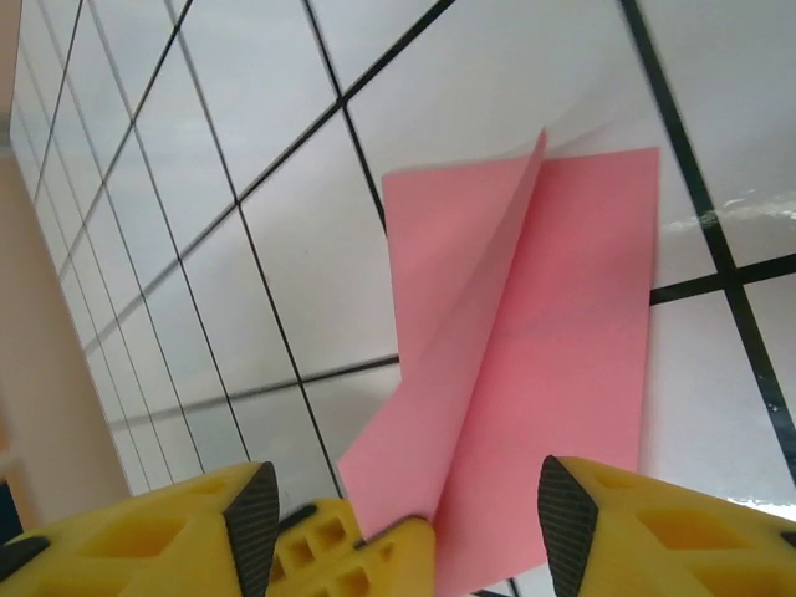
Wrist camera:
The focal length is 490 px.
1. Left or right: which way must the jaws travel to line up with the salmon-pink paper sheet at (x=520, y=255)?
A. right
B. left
A. right
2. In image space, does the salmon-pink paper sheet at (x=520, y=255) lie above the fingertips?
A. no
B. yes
B. yes
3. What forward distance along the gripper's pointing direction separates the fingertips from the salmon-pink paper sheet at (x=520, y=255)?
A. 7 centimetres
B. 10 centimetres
A. 7 centimetres
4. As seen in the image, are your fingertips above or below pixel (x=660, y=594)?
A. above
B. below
A. above
